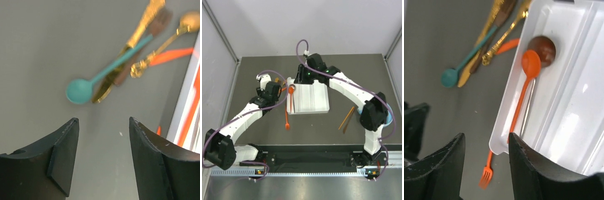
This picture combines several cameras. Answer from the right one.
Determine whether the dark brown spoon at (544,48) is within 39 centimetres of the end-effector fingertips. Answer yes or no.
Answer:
yes
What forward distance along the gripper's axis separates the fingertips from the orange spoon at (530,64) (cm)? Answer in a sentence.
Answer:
In the pointing direction, the distance still to close between the jaws and the orange spoon at (530,64) is 15.6 centimetres.
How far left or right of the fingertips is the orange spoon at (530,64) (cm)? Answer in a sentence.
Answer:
To be in line with the orange spoon at (530,64), the fingertips should slide 6.6 centimetres to the right.
